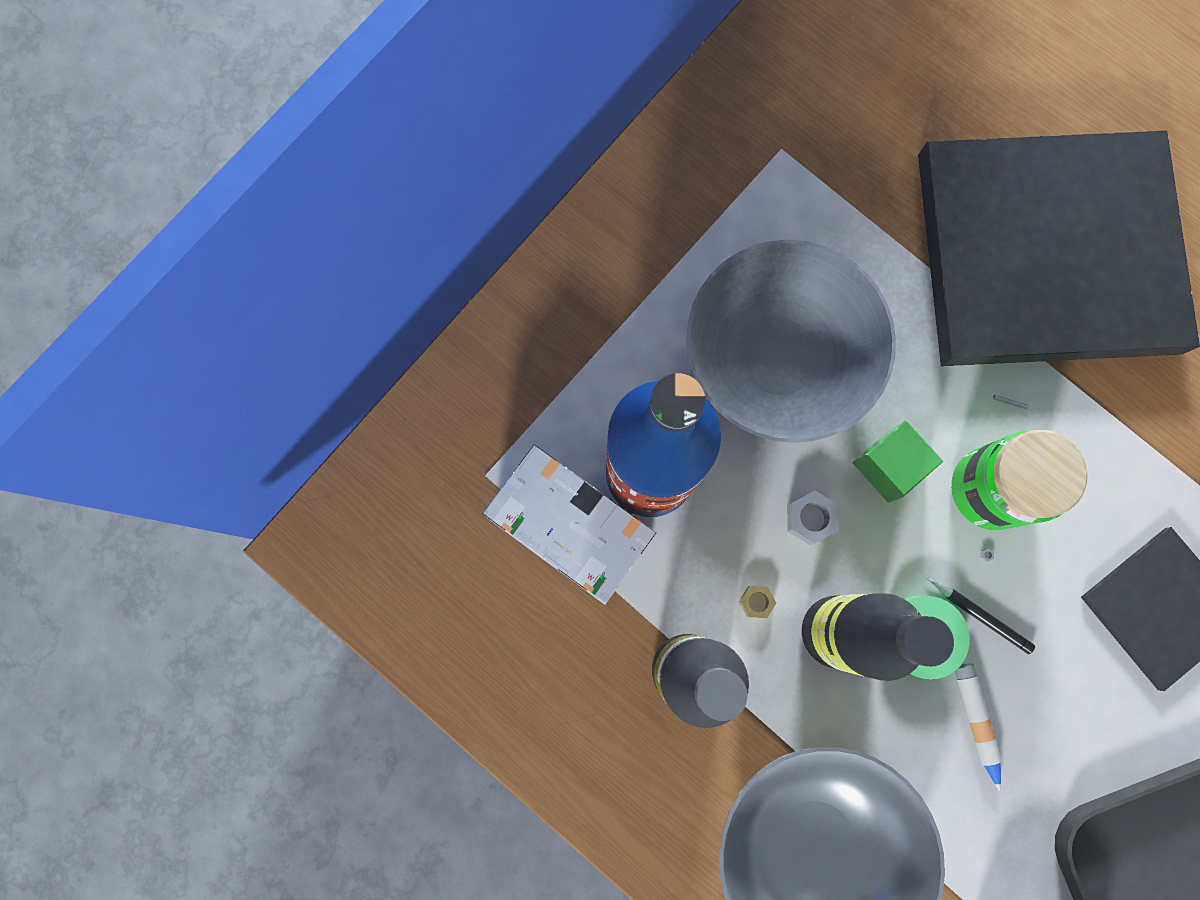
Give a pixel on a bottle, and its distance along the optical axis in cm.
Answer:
(874, 636), 64.7 cm

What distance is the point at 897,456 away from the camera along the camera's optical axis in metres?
0.80

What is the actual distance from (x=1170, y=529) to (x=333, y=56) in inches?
29.29

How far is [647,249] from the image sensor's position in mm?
874

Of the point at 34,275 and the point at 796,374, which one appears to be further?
the point at 34,275

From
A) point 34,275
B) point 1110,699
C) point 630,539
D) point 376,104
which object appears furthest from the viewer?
point 34,275

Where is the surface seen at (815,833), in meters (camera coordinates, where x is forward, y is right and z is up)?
(0.790, 0.174, -0.309)

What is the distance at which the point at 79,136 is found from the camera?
1723mm

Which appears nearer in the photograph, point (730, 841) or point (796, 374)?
point (730, 841)

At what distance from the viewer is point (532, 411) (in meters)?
0.85

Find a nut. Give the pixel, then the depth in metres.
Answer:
(826,510), 0.819 metres

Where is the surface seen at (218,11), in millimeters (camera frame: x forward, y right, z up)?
(1761, -686, 788)

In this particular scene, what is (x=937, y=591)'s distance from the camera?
82.4 cm

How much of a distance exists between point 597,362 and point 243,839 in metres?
1.12

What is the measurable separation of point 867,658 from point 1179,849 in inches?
14.25

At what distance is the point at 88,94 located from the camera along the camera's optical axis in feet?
5.69

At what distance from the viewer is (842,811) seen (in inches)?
31.18

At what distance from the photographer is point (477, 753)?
80.5cm

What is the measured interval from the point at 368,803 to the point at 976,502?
3.721 feet
